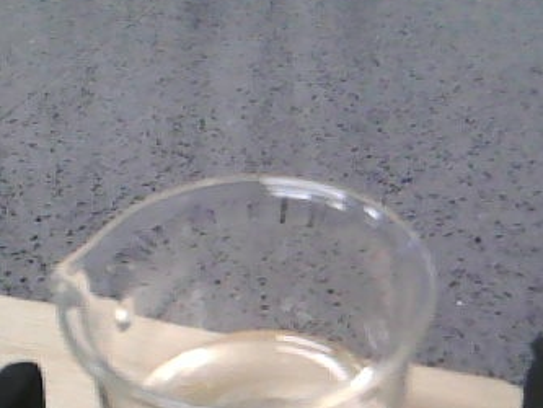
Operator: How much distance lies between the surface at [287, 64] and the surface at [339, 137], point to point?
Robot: about 7.4 cm
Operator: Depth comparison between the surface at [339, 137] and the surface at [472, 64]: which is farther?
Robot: the surface at [472, 64]
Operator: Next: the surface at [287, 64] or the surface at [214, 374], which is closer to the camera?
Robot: the surface at [214, 374]
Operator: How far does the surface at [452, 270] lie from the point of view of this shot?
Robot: about 22.9 cm
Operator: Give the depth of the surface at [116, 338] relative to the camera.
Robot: about 15.0 cm
